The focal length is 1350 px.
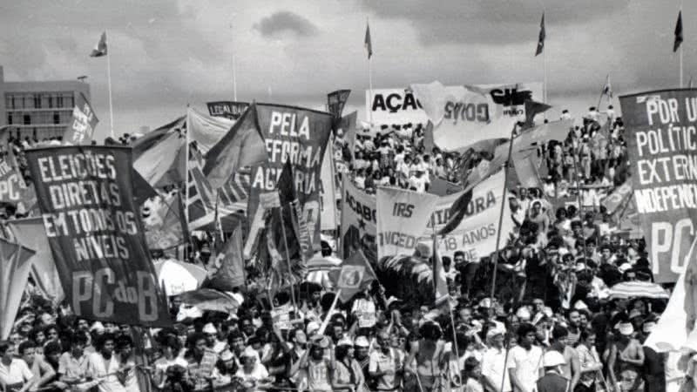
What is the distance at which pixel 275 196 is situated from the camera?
1925 centimetres

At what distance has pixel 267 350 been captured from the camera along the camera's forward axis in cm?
1600

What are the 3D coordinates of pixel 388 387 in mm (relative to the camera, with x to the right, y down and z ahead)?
(452, 2183, 15422)

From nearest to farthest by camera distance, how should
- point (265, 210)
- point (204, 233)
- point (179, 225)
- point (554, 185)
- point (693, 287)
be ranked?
point (693, 287)
point (265, 210)
point (179, 225)
point (204, 233)
point (554, 185)

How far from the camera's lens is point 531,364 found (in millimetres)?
14758

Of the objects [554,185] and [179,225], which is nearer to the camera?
[179,225]

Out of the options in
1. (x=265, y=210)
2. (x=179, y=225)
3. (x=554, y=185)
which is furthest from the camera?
(x=554, y=185)

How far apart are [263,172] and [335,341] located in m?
4.24

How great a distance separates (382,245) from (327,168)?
259cm

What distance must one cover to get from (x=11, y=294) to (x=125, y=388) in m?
1.91

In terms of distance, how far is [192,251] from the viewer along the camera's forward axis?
2592 cm

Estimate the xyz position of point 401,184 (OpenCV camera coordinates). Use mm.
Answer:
(1290, -288, 33062)

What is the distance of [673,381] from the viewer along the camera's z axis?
14.7 m

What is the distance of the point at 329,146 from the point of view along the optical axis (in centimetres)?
2119

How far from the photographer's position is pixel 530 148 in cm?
2455

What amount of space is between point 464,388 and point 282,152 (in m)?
5.71

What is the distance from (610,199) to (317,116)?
7.74 m

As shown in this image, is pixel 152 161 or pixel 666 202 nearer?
pixel 666 202

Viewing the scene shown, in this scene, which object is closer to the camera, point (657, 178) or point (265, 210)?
point (657, 178)

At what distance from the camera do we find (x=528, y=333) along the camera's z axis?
1481 centimetres

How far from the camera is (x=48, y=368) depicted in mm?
15398

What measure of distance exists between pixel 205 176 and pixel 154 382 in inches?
264

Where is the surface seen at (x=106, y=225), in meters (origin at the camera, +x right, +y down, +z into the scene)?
(-2.43, 0.29, 13.58)
